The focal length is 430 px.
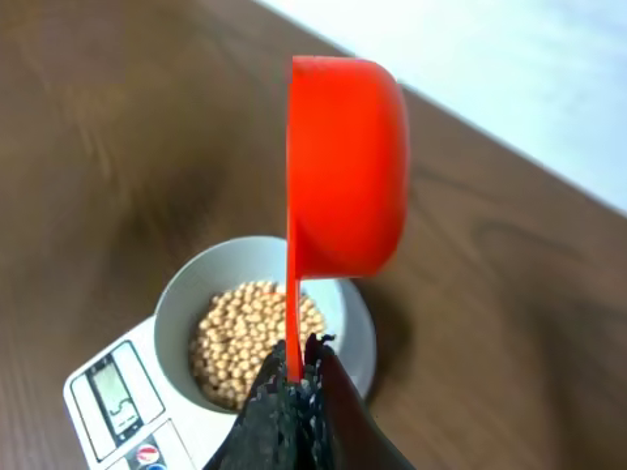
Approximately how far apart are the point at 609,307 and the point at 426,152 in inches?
8.48

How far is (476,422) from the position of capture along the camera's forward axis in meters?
0.298

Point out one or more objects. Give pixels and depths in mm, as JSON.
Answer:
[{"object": "scoop", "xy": [348, 162], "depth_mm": 97}, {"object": "bowl", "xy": [173, 310], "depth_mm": 278}]

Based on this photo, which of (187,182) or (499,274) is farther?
(187,182)

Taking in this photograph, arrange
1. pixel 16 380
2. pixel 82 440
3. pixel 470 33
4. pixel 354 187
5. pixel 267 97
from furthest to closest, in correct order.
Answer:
pixel 267 97, pixel 470 33, pixel 16 380, pixel 82 440, pixel 354 187

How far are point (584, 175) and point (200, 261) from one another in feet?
1.160

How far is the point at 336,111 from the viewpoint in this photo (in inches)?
3.88

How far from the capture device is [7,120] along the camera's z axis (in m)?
0.545

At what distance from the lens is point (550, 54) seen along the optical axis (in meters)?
0.367

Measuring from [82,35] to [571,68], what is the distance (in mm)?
693

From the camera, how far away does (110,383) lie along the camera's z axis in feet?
1.011

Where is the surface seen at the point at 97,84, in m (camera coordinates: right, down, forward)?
(-0.308, -0.215, 0.581)

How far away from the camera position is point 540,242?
0.382 meters

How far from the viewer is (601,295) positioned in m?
0.349

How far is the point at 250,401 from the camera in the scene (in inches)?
2.95

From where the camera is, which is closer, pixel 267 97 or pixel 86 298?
pixel 86 298

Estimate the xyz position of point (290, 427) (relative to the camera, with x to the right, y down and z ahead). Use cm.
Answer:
(-0.4, 3.0, 6.6)

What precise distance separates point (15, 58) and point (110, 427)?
643 millimetres
